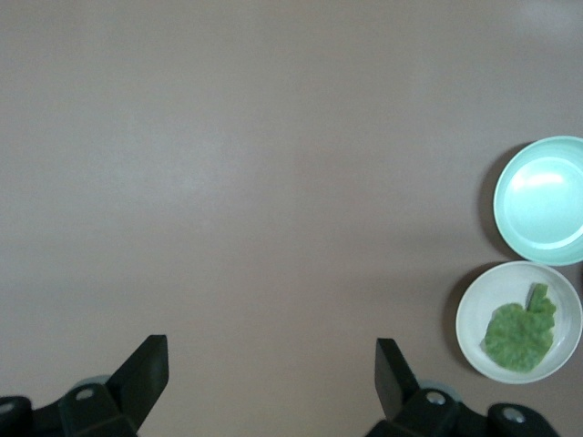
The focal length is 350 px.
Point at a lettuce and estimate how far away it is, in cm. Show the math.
Position in the image: (519, 330)
Endpoints: (488, 355), (553, 315)
Size in pixels = √((553 − 488)² + (355 − 315)²) = 76 px
Physical size ≈ 11.8 cm
Distance = focal length × physical size ÷ size in pixels = 350 × 11.8 ÷ 76 = 54.3 cm
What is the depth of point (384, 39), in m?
0.547
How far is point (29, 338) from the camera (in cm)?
59.3
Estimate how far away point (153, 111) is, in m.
0.562
